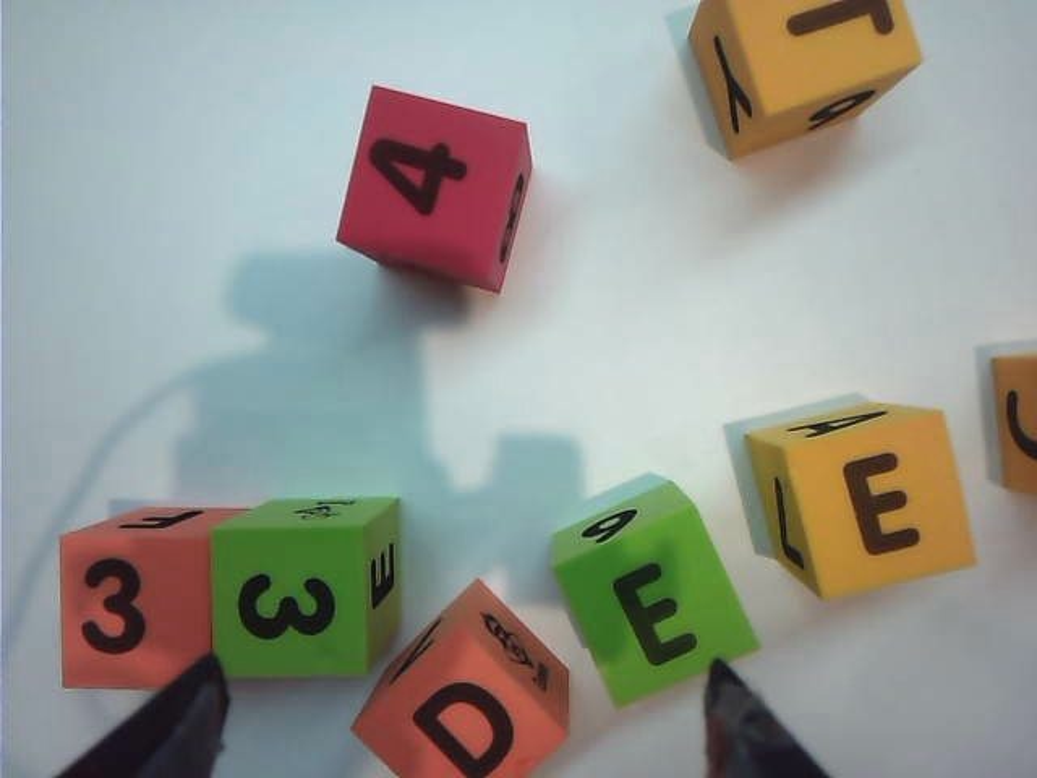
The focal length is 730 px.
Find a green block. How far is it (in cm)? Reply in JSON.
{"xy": [639, 568], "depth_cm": 23.5}
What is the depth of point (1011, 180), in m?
0.27
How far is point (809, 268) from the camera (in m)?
0.28
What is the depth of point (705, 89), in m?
0.28
